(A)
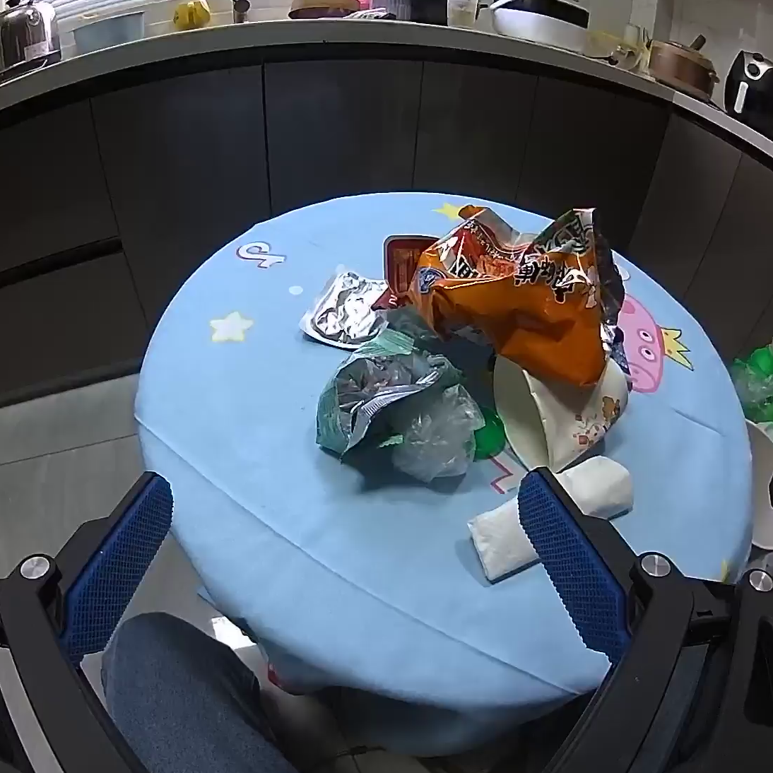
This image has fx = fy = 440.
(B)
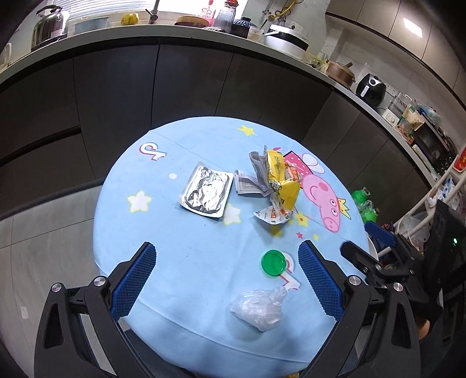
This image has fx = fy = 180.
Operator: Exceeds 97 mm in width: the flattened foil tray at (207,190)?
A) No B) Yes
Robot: A)
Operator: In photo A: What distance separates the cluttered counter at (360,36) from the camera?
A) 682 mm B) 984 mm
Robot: A)
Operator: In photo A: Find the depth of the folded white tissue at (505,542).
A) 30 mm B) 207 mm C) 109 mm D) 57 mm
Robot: B)
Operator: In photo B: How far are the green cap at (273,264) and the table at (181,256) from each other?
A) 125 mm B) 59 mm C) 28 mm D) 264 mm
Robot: A)
